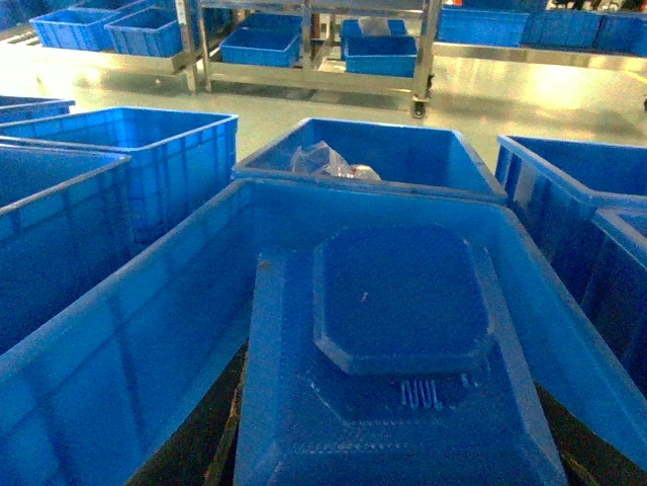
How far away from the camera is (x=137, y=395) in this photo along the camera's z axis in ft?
0.969

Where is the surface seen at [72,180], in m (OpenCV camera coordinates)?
(-0.289, -0.080, 0.450)

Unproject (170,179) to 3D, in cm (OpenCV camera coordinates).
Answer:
(-27.1, -12.3, 68.0)

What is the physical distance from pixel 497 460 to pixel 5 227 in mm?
448

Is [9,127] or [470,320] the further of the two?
[9,127]

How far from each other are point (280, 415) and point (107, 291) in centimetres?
24.1

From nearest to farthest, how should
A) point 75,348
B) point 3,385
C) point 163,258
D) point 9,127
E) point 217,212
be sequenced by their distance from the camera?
point 3,385 → point 75,348 → point 163,258 → point 217,212 → point 9,127

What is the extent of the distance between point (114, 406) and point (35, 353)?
0.082 metres

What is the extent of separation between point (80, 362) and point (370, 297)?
0.235 meters

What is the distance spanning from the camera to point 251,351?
0.069 metres

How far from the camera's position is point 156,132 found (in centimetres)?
97.1

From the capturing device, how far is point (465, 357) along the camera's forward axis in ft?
0.206

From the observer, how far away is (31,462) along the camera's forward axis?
0.207 m

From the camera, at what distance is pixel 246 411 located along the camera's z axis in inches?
2.49

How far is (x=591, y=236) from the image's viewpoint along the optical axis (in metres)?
0.463

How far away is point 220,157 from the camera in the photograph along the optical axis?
0.867 meters

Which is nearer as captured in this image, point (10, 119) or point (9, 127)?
point (9, 127)

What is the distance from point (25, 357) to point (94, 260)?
33.0 centimetres

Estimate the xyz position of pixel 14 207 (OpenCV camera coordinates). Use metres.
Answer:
(-0.295, -0.043, 0.375)

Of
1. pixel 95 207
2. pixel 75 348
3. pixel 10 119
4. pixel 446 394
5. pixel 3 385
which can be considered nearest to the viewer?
pixel 446 394

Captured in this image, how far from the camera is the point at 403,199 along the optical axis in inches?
19.13

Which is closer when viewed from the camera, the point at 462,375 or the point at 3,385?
the point at 462,375

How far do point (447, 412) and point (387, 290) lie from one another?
2.1 cm
